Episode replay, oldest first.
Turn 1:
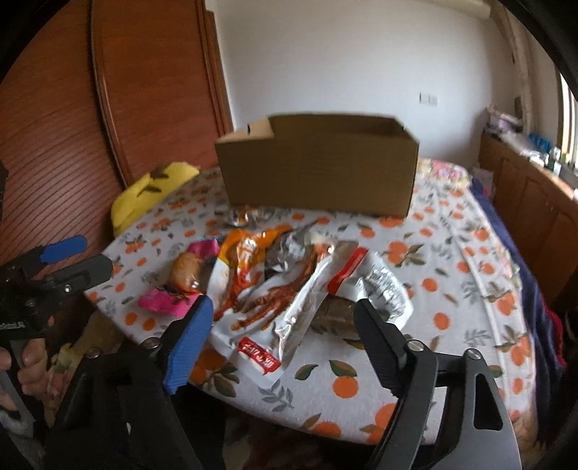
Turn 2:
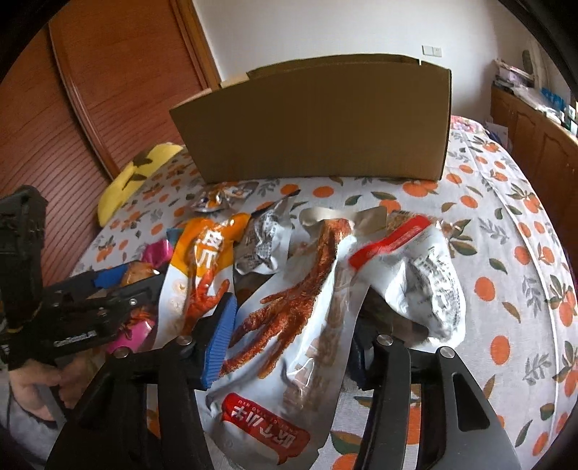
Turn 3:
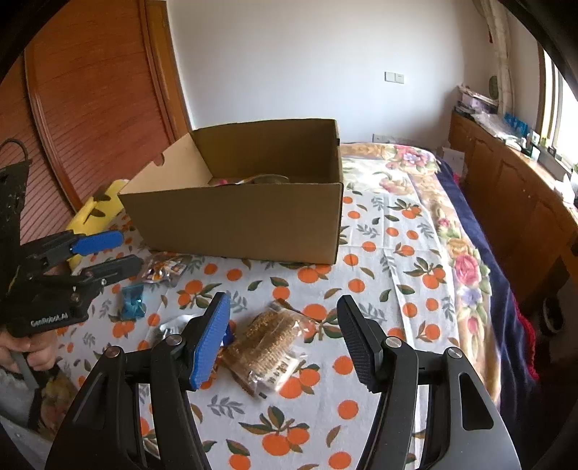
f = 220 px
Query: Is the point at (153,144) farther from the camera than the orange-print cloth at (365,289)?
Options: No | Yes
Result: Yes
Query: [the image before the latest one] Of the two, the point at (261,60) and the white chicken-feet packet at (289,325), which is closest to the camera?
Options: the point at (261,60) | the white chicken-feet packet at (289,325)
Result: the white chicken-feet packet at (289,325)
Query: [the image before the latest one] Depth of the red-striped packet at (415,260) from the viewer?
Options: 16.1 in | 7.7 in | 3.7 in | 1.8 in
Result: 3.7 in
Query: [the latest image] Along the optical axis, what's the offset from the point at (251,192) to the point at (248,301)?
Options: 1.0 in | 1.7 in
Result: 1.7 in
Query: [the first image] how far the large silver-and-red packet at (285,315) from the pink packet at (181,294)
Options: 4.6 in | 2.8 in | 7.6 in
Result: 4.6 in
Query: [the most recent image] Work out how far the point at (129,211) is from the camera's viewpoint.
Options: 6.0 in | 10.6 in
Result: 10.6 in
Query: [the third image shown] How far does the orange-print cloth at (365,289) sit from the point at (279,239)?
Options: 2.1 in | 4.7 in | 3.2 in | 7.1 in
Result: 4.7 in
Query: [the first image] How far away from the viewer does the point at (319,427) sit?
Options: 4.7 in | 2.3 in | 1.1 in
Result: 4.7 in
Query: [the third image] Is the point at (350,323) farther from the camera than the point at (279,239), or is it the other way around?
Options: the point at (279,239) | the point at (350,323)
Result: the point at (279,239)
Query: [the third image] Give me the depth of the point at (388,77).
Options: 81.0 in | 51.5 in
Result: 51.5 in
